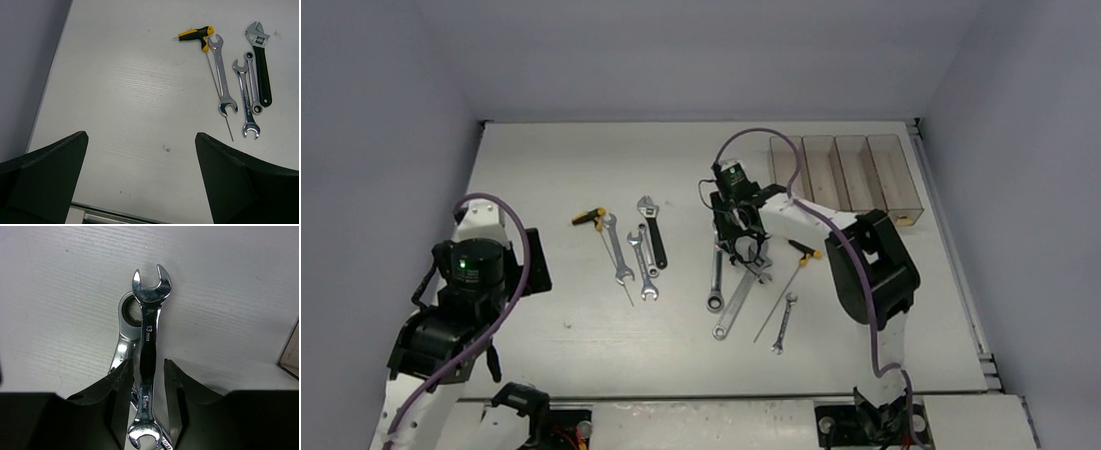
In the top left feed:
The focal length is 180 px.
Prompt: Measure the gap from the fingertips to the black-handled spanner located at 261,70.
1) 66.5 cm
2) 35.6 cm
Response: 2

